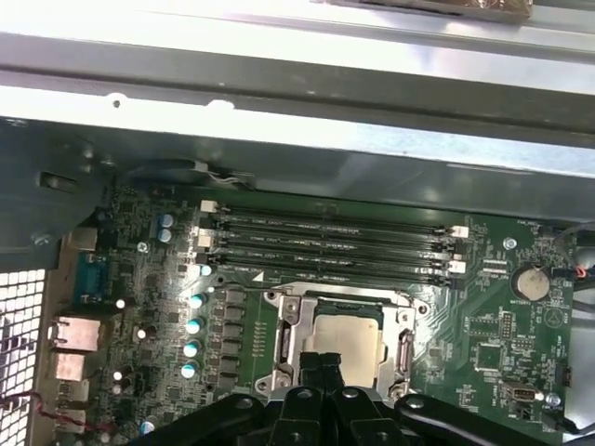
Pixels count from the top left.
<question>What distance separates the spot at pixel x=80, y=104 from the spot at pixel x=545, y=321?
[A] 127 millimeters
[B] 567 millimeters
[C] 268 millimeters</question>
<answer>[C] 268 millimeters</answer>
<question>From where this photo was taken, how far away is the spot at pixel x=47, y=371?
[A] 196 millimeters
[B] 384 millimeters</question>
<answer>[A] 196 millimeters</answer>
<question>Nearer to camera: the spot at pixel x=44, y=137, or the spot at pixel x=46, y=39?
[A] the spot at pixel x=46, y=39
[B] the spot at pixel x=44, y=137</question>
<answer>[A] the spot at pixel x=46, y=39</answer>
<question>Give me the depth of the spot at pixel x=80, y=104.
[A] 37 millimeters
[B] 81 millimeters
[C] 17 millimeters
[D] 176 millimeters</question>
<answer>[B] 81 millimeters</answer>
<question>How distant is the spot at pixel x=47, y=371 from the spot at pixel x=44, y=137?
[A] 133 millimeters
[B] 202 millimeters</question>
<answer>[A] 133 millimeters</answer>
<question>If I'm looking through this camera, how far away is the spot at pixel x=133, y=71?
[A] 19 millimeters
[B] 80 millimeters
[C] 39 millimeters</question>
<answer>[B] 80 millimeters</answer>
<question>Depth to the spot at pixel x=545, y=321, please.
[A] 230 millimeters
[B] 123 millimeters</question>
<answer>[A] 230 millimeters</answer>
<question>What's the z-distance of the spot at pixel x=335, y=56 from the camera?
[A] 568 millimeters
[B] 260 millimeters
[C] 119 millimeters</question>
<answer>[B] 260 millimeters</answer>
